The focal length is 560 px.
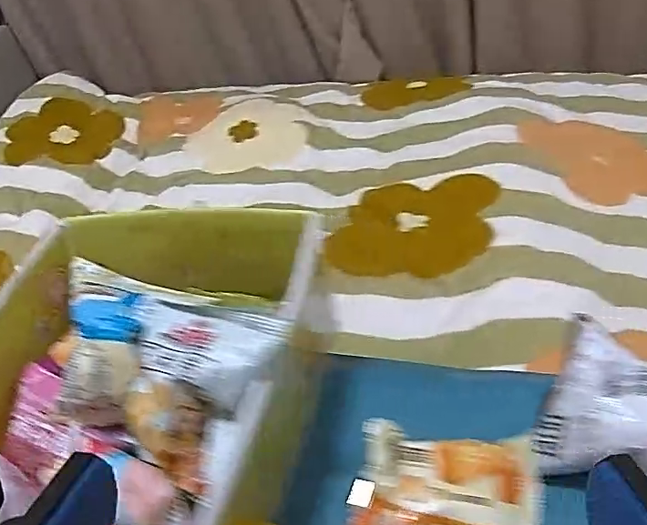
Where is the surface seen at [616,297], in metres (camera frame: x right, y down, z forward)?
(0.373, 0.040, 0.644)

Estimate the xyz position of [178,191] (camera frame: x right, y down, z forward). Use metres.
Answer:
(-0.280, -0.139, 1.051)

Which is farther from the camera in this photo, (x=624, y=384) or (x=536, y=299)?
(x=536, y=299)

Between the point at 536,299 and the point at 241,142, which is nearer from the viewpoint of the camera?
the point at 536,299

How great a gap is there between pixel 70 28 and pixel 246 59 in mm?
517

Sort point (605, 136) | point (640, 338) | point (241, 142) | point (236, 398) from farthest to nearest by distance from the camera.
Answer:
point (241, 142), point (605, 136), point (640, 338), point (236, 398)

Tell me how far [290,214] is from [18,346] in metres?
0.258

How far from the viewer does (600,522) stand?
0.309 feet

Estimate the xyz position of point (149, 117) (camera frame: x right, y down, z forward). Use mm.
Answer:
(-422, -355, 1287)

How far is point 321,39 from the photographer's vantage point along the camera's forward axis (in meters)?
1.314

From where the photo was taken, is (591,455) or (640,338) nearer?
(591,455)

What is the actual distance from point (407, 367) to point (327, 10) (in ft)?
3.545

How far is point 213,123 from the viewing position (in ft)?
3.924

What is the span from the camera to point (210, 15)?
1.293 meters

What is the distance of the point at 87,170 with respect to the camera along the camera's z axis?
3.642 feet

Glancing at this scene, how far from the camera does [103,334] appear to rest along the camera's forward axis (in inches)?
13.85

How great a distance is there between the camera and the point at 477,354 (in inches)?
23.71

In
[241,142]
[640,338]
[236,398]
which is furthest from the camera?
[241,142]

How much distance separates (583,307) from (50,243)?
1.902ft

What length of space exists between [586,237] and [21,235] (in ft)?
3.194

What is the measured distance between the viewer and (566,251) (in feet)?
2.293

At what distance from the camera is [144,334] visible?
0.340 meters

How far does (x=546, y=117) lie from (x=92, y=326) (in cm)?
91.2
